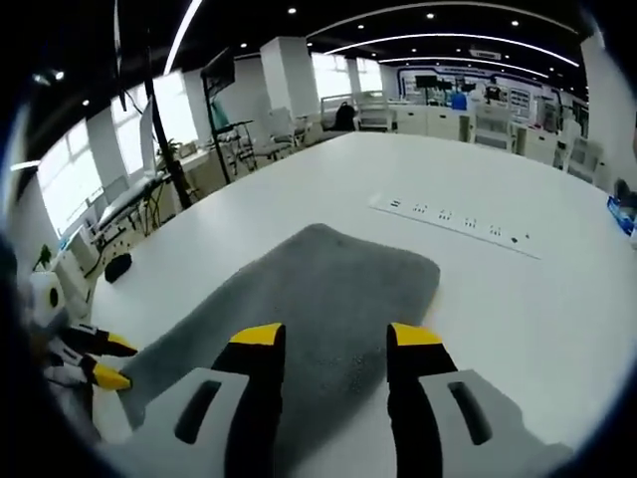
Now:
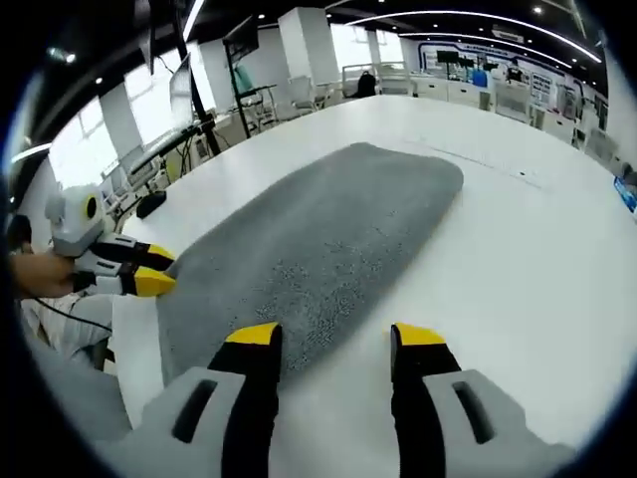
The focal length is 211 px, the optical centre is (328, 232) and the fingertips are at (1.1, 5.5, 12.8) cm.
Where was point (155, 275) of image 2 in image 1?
[111, 374]
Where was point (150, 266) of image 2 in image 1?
[112, 354]
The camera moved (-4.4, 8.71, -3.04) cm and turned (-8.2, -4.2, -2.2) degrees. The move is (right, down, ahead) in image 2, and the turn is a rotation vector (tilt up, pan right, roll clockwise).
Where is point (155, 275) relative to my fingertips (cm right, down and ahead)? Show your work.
In image 1: (111, 374)
Lens distortion: too large to triangulate
Estimated depth ≈ 15.2 cm
Right of the camera ≈ -17.0 cm
Down from the camera ≈ 4.2 cm
Offset = (right, down, depth) - fingertips = (-17.0, 4.2, 15.2) - (1.1, 5.5, 12.8) = (-18.1, -1.3, 2.4) cm
Between the fingers? no
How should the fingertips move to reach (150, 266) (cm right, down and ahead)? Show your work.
In image 1: (112, 354)
Lens distortion: too large to triangulate
Estimated depth ≈ 18.4 cm
Right of the camera ≈ -21.5 cm
Down from the camera ≈ 4.1 cm
Offset = (right, down, depth) - fingertips = (-21.5, 4.1, 18.4) - (1.1, 5.5, 12.8) = (-22.6, -1.4, 5.6) cm
Between the fingers? no
